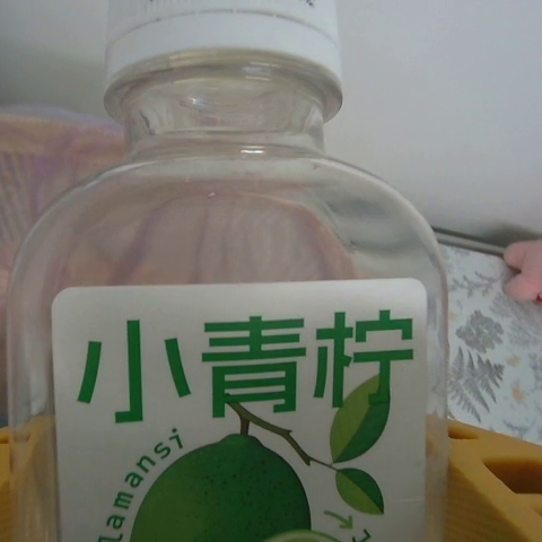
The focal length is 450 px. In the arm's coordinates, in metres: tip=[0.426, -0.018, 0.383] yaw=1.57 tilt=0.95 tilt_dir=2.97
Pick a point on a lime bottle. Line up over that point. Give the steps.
Lime bottle: pixel (241, 340)
Where the gripper would land: (233, 436)
Error right in the image ~ -0.008 m
Error up in the image ~ 0.006 m
Image right, in the arm's axes = (cos(yaw), sin(yaw)) = (cos(1.57), sin(1.57)) = (0.001, 1.000)
Image up, in the arm's axes = (-sin(yaw), cos(yaw)) = (-1.000, 0.001)
Move = error right * image right + error up * image up = -0.008 * (0.001, 1.000) + 0.006 * (-1.000, 0.001) = (-0.006, -0.008) m
Goal = tip + move = (0.426, -0.018) + (-0.006, -0.008) = (0.420, -0.026) m
Length of the move = sqrt((-0.006)**2 + (-0.008)**2) = 0.010 m
Lined up to begin with (within 0.02 m)? 0.010 < 0.02, so yes
